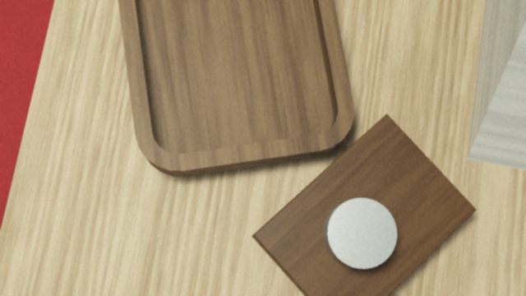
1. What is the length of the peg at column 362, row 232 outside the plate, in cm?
1.2 centimetres
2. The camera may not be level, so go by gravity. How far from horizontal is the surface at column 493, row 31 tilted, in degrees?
90 deg
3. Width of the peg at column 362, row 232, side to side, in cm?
2.8 centimetres
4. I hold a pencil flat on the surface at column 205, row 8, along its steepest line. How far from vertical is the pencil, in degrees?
90 deg
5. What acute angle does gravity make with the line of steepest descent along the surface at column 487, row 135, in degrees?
46 deg
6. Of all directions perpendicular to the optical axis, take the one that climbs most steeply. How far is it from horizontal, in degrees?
11 deg
